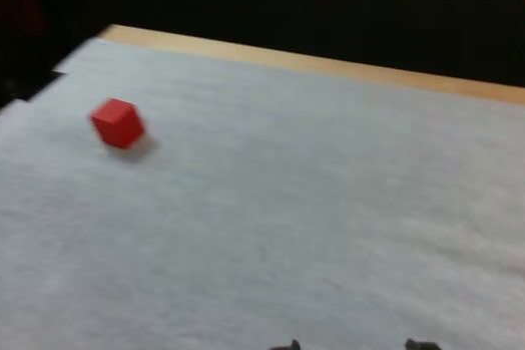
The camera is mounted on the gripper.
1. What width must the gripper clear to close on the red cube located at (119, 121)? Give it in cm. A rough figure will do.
approximately 5 cm
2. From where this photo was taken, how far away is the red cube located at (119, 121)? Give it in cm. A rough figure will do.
approximately 71 cm
